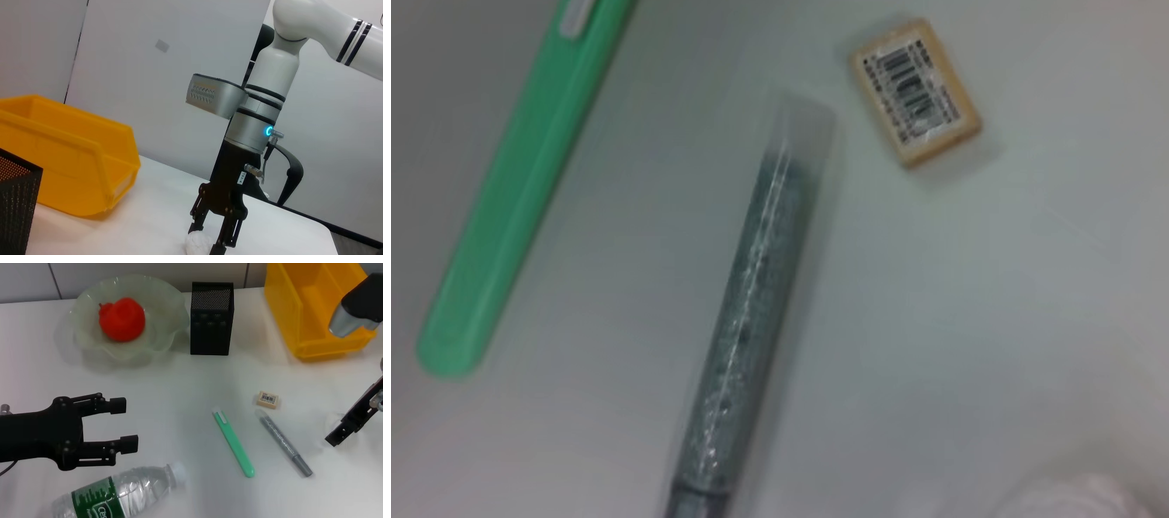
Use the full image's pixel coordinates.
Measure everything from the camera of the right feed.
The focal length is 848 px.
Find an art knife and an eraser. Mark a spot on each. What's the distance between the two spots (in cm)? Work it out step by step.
Art knife: pixel (507, 201), depth ≈ 21.7 cm
Eraser: pixel (919, 93), depth ≈ 21.0 cm
Gap in the image plane ≈ 10.7 cm
Depth gap = 21.7 − 21.0 = 0.7 cm
Straight-line distance = √(gap in the image plane² + depth gap²) = √(10.7² + 0.7²) = 10.7 cm
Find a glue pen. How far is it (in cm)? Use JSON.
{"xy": [741, 336], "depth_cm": 20.1}
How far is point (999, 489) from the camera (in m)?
0.20
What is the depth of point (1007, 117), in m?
0.22
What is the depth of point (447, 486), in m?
0.21
